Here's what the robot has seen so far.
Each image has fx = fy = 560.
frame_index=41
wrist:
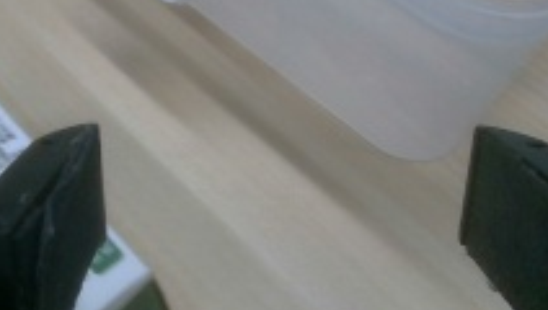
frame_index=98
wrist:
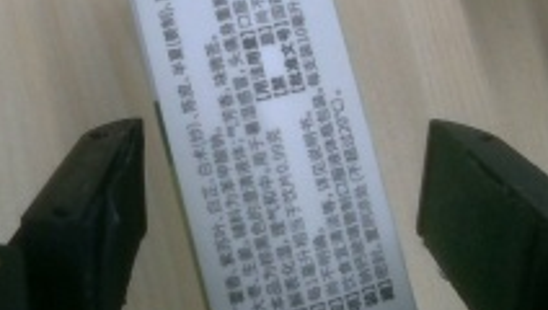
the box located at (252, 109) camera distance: 7.5 centimeters
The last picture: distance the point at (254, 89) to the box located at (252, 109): 0.3 centimeters
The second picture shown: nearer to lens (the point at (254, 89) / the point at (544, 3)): the point at (254, 89)
